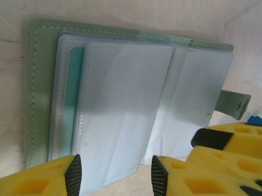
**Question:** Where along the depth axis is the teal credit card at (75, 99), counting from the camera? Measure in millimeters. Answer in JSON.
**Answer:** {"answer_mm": 92}

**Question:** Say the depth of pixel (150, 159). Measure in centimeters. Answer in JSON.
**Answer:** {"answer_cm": 16}

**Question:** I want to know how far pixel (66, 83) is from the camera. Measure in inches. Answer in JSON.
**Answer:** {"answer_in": 3}

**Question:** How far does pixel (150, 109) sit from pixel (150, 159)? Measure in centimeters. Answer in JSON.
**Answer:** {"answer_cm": 5}

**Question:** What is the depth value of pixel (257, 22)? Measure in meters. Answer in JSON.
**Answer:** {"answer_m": 0.20}

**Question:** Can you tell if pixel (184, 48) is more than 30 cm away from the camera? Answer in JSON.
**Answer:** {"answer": false}

